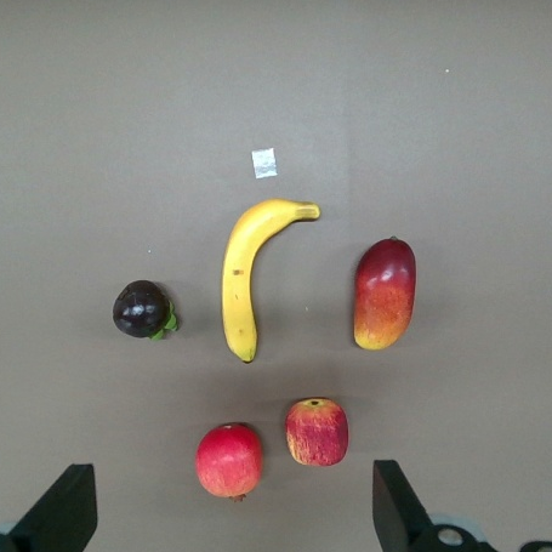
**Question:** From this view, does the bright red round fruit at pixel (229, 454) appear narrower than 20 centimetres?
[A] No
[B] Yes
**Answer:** B

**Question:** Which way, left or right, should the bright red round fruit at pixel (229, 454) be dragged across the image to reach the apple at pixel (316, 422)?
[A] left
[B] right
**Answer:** B

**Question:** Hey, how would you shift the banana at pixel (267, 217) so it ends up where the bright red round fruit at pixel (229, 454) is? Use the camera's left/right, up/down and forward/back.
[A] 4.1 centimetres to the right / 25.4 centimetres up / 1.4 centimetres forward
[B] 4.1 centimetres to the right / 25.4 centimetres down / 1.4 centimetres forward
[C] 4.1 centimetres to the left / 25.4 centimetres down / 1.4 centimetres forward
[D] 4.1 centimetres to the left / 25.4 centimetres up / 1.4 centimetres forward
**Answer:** C

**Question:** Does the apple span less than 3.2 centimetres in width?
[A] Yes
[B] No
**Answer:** B

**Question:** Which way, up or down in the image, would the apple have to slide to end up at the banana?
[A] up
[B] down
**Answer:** A

